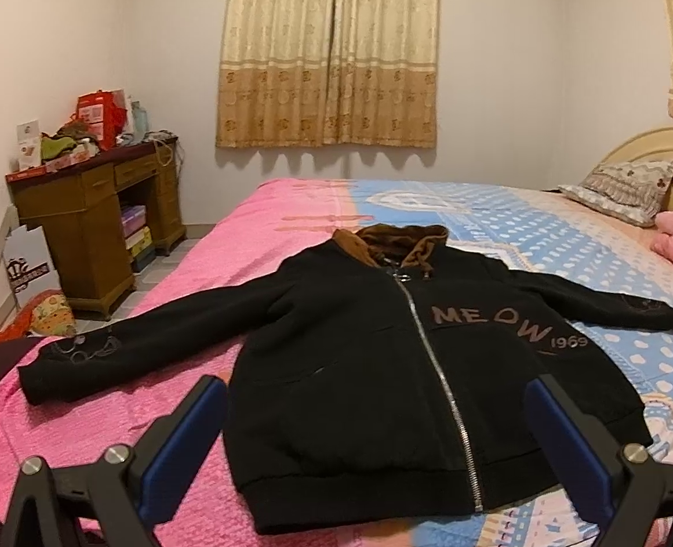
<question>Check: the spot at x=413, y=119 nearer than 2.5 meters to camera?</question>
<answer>yep</answer>
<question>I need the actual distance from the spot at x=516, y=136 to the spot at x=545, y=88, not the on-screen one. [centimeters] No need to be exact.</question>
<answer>42 centimeters</answer>
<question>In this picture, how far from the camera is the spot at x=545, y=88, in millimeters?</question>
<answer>The depth is 1816 millimeters.</answer>
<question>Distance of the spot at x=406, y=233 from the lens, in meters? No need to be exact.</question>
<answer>The depth is 0.66 meters.</answer>
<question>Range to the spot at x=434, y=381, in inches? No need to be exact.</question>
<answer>Around 14 inches.</answer>
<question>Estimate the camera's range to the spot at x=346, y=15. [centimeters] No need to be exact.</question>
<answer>Roughly 170 centimeters from the viewpoint.</answer>
